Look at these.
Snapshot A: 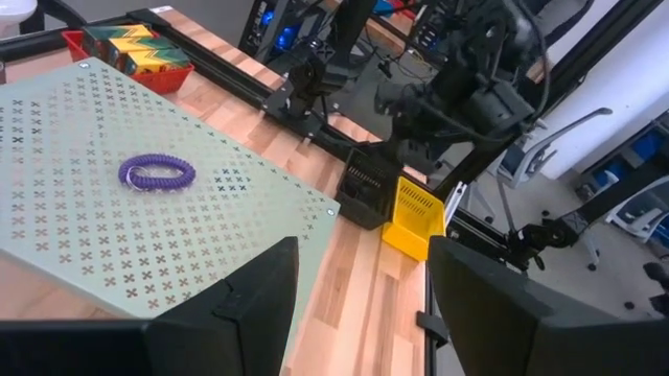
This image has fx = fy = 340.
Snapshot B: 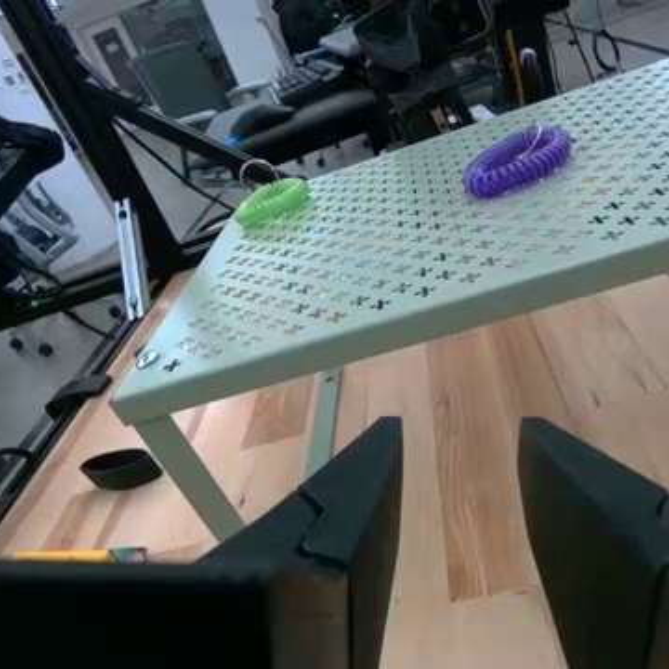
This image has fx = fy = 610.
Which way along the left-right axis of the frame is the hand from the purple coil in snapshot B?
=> left
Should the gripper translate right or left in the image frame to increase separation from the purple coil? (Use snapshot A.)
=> right
